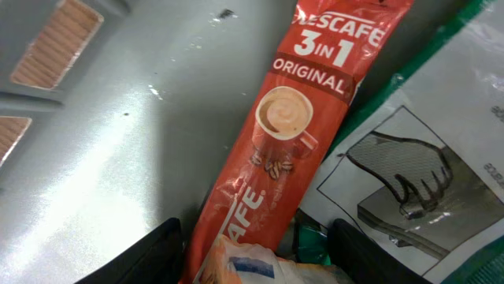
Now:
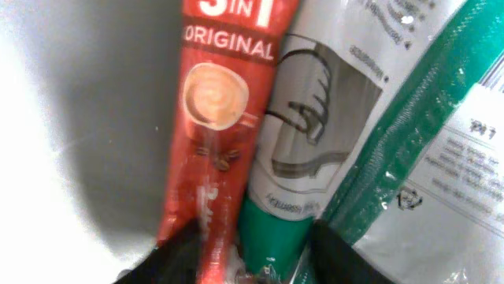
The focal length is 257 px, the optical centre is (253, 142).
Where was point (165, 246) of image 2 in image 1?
on the gripper
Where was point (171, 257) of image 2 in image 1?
on the gripper
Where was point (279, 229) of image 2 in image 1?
out of view
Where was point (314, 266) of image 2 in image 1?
on the gripper
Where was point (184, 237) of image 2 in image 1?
on the gripper
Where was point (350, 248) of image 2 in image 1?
on the gripper
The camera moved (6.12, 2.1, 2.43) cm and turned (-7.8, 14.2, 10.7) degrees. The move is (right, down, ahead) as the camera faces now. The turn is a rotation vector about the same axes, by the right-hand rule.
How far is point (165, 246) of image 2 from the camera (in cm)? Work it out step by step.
Match in image 1: it moves with the camera, so can't triangulate
Depth: about 7.1 cm
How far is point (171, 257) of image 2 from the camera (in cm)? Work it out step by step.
Match in image 1: it moves with the camera, so can't triangulate
Depth: about 6.7 cm
